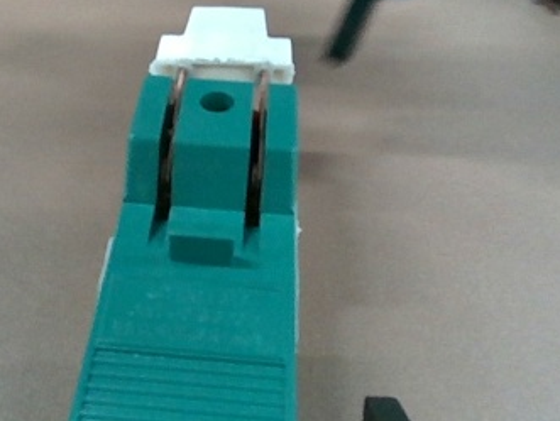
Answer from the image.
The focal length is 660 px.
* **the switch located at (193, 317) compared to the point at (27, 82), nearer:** switch located at (193, 317)
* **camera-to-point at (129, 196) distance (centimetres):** 15.6
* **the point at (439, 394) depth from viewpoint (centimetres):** 16.7
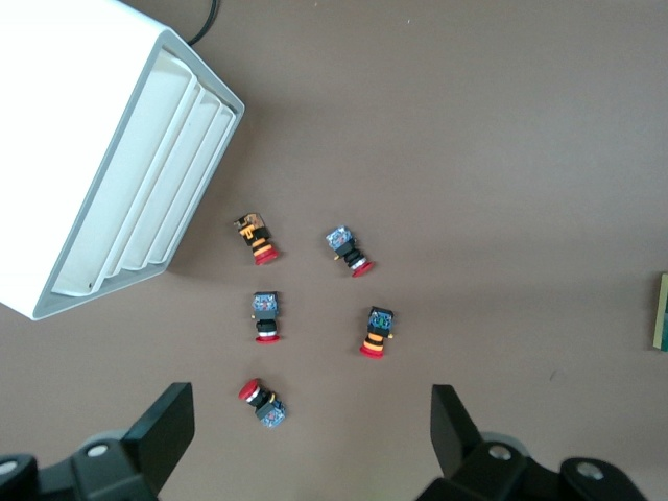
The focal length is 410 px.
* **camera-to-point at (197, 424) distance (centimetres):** 66.8
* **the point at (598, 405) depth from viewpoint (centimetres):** 66.4
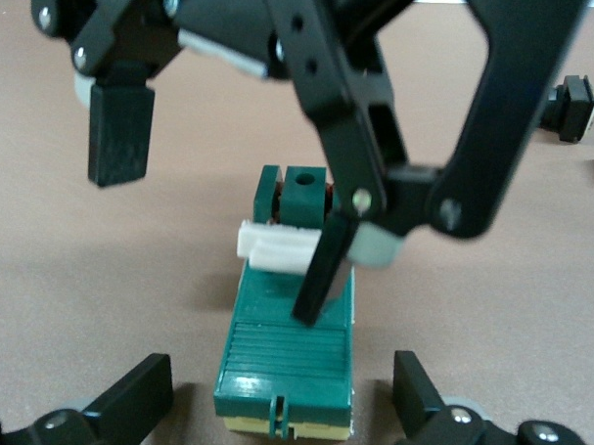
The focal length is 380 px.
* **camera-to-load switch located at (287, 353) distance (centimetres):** 12.2
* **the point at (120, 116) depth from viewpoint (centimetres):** 14.3
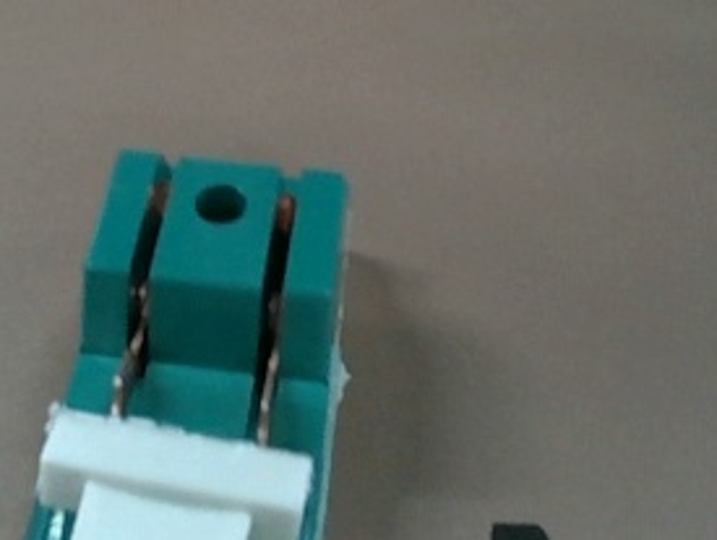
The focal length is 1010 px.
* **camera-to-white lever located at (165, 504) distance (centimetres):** 13.8
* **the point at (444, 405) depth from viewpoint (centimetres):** 20.4
